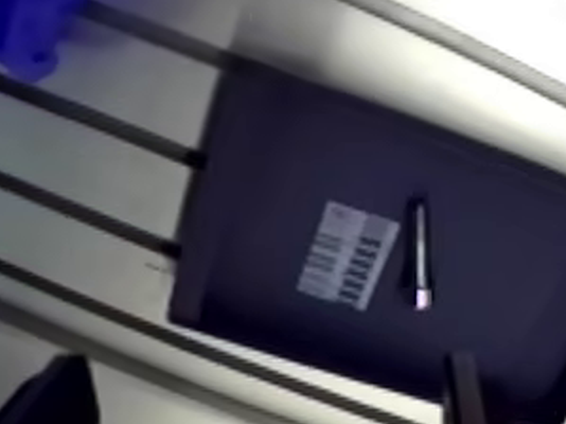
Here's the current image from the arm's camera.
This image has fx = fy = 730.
The true width of the white barcode label is 35 mm.
In camera coordinates, the dark tray has a depth of 349 mm.
